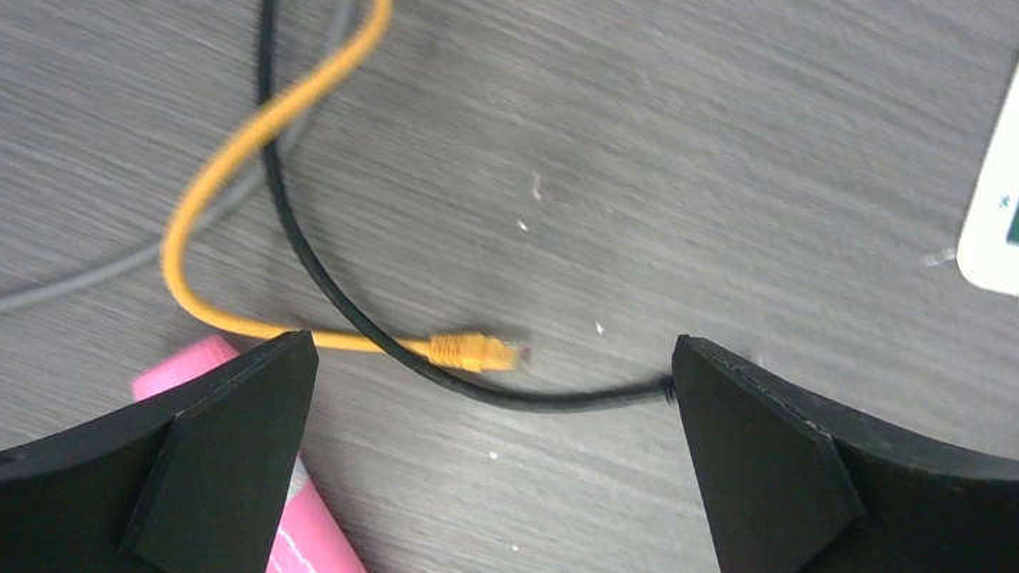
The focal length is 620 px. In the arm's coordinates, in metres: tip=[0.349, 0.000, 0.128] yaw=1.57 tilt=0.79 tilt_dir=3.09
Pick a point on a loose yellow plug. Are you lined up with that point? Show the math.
Loose yellow plug: pixel (477, 351)
Spot straight below the gripper: (480, 290)
Error right in the picture ~ -0.002 m
Error up in the picture ~ -0.024 m
Picture right, in the arm's axes = (cos(yaw), sin(yaw)) = (cos(1.57), sin(1.57)) = (0.001, 1.000)
Picture up, in the arm's axes = (-sin(yaw), cos(yaw)) = (-1.000, 0.001)
Move = error right * picture right + error up * picture up = -0.002 * (0.001, 1.000) + (-0.024) * (-1.000, 0.001) = (0.024, -0.002) m
Target = tip + move = (0.349, 0.000) + (0.024, -0.002) = (0.373, -0.002) m
Distance to move = sqrt(0.024**2 + (-0.002)**2) = 0.024 m
Lined up (within 0.02 m)? 0.024 >= 0.02, so no
